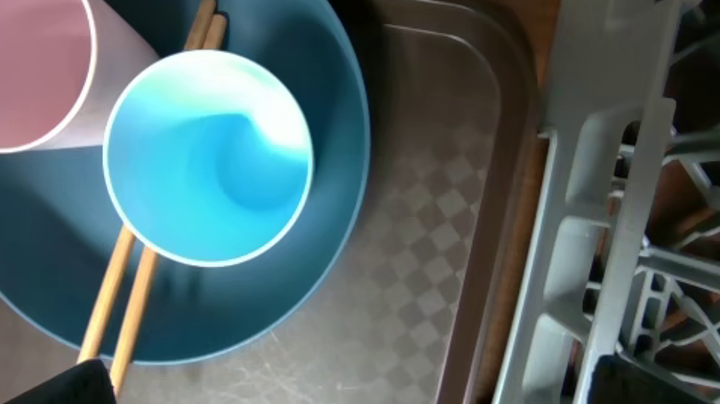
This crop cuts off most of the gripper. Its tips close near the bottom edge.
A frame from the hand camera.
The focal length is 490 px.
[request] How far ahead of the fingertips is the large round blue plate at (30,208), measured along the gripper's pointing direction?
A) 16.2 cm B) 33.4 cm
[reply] A
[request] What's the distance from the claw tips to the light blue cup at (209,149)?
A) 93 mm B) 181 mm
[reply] B
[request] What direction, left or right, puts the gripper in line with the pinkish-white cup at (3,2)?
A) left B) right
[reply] A
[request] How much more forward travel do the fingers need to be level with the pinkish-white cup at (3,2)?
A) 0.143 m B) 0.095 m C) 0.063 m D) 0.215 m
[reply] A
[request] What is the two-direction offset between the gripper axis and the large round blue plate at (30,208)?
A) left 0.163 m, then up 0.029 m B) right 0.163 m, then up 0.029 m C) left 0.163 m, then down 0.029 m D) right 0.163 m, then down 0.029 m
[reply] C
